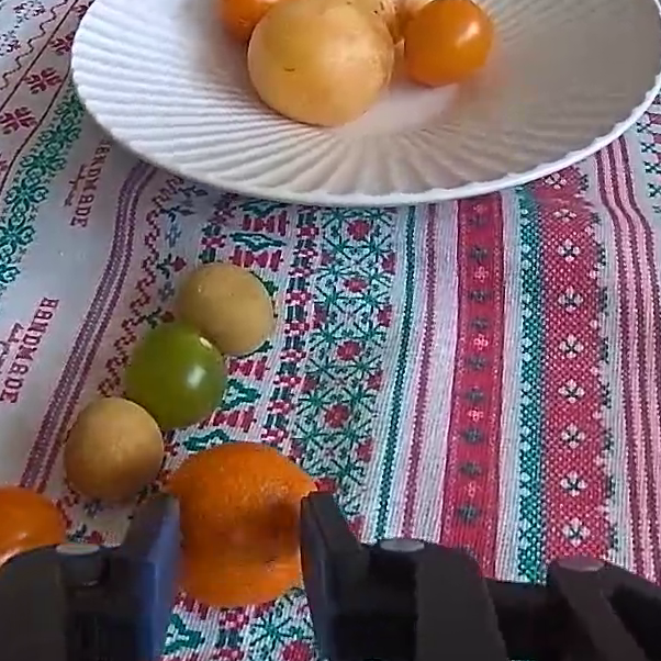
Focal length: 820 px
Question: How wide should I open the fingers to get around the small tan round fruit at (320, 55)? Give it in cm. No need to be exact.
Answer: 5 cm.

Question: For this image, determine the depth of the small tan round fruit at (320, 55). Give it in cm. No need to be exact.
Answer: 26 cm.

